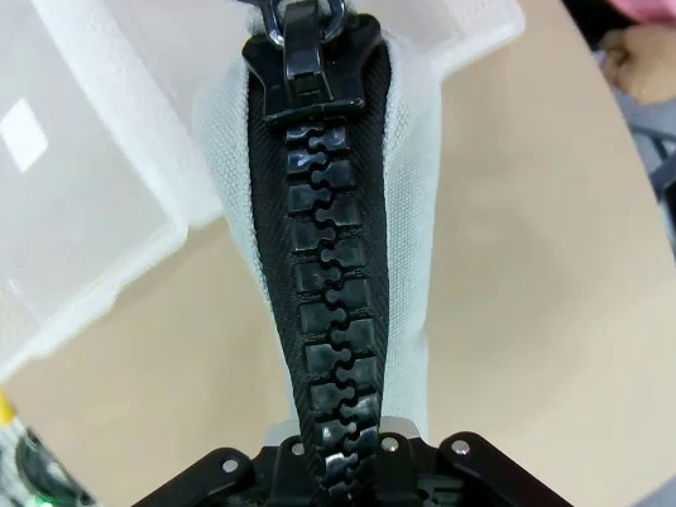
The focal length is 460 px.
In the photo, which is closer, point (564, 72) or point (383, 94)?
point (383, 94)

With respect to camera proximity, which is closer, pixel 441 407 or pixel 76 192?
pixel 76 192

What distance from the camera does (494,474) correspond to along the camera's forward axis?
91 mm

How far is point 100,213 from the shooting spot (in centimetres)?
31.0

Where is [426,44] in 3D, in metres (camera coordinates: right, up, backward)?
(0.058, 0.138, -0.278)

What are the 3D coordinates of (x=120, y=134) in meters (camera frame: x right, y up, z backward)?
(-0.118, 0.066, -0.227)

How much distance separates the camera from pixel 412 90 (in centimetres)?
10.1

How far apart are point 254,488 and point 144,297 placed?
0.876 feet

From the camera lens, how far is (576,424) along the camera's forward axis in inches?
13.99

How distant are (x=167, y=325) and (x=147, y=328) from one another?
1.8 centimetres

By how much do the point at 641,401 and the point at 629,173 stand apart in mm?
215

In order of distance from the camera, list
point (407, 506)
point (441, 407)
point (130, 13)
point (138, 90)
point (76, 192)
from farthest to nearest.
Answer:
point (441, 407), point (76, 192), point (130, 13), point (138, 90), point (407, 506)

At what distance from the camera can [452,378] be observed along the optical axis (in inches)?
13.47

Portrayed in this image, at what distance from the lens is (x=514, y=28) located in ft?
0.68

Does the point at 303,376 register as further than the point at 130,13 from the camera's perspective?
No

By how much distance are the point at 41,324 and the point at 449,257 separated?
0.34m

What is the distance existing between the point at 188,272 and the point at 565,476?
0.39 metres

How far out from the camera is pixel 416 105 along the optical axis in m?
0.10

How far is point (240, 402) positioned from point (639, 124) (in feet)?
4.48

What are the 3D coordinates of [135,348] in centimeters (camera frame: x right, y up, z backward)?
(-16.2, -7.5, -34.0)

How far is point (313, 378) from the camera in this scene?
0.09m

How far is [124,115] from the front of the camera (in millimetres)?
226

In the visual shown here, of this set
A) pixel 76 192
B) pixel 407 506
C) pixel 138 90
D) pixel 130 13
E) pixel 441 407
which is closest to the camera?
pixel 407 506
